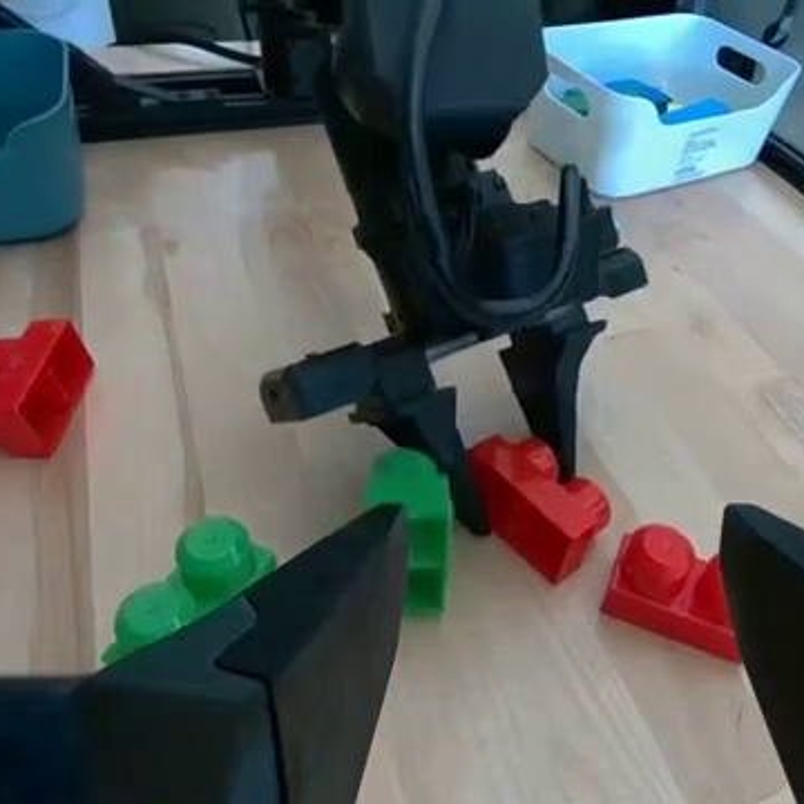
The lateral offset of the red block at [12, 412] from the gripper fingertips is 22 centimeters to the left.
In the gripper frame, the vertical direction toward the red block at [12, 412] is down.
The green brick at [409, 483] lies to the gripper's left.
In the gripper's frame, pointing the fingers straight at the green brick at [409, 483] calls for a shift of 4 centimeters to the left and 7 centimeters down.
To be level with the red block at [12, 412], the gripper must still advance 19 centimeters.
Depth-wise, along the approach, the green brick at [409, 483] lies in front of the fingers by 16 centimeters.
